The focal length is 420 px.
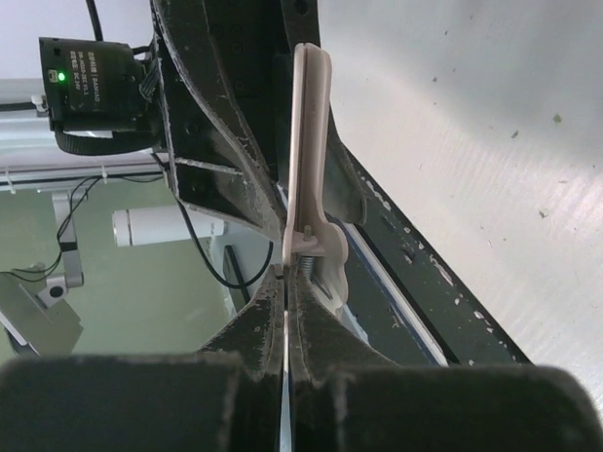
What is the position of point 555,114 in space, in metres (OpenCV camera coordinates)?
(0.121, -0.053, 0.201)

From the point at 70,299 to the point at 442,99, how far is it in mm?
891

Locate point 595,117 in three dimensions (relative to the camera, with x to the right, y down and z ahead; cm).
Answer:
(12.9, -4.8, 18.5)

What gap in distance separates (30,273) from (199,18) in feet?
2.65

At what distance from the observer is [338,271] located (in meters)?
0.15

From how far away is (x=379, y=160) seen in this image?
13.29 inches

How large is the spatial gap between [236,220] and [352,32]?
0.24 metres

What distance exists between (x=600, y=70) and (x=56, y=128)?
28.6 centimetres

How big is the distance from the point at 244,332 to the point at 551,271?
185 millimetres

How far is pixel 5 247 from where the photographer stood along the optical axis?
81.4cm

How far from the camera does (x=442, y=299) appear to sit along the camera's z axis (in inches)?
11.20

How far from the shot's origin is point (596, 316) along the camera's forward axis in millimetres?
193

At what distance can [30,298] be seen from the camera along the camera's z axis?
0.76 metres

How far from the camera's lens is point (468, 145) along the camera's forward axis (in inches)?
9.95

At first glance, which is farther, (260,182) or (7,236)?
(7,236)

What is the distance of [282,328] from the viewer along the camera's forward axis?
91mm

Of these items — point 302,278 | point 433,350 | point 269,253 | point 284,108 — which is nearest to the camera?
point 302,278

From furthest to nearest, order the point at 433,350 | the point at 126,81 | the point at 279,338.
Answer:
the point at 433,350 > the point at 126,81 > the point at 279,338

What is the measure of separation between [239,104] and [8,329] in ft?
2.02

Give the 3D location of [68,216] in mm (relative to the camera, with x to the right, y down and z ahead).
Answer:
(-444, -18, 785)

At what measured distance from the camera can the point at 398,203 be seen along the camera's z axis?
0.32 metres

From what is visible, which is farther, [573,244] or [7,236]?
[7,236]

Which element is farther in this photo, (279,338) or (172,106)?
(172,106)
